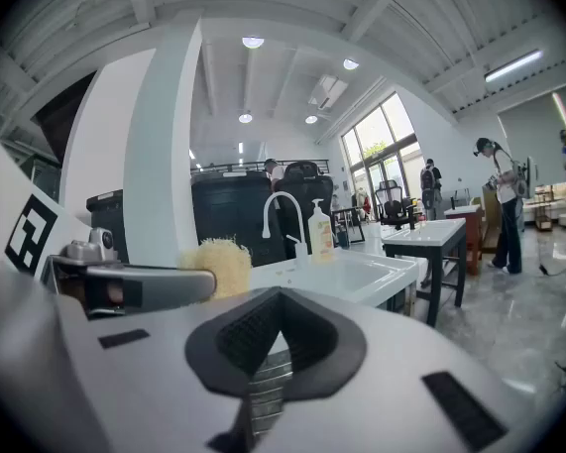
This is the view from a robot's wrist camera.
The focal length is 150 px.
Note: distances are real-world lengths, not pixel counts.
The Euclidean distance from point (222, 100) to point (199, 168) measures 255.8 cm.
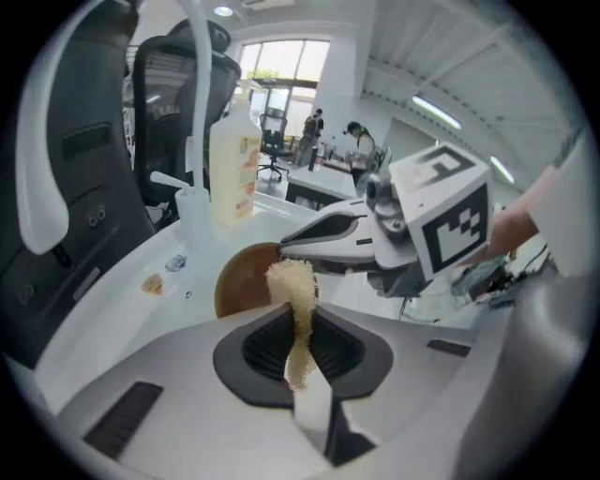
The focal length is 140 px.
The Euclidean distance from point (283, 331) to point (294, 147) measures 332.0 cm.
